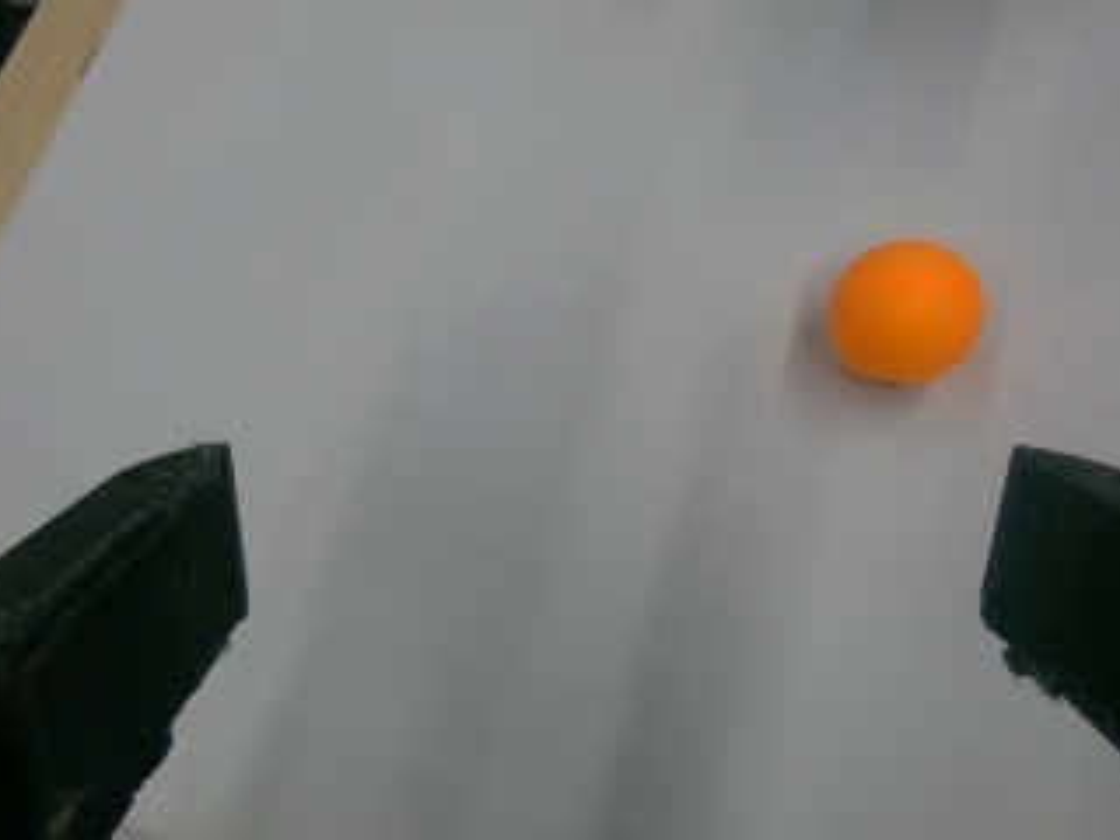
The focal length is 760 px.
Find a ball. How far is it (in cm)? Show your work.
Pixel: (904, 313)
Edge pixels: (904, 239), (904, 383)
Size in pixels = 383 - 239 = 144 px
Actual size: about 3.8 cm
Distance from the camera = focal length * actual size / size in pixels = 760 * 3.8 / 144 = 20.1 cm
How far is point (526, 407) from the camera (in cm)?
25.6
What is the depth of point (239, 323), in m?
0.300
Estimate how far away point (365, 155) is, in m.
0.311
